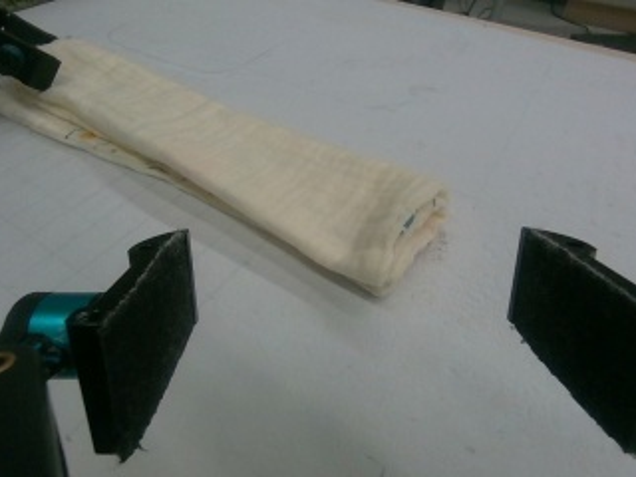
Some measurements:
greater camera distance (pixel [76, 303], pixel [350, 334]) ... Pixel [350, 334]
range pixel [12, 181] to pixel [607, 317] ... 27.7 centimetres
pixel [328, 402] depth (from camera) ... 15.7 centimetres
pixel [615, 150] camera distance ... 27.6 centimetres
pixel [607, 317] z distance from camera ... 7.4 centimetres
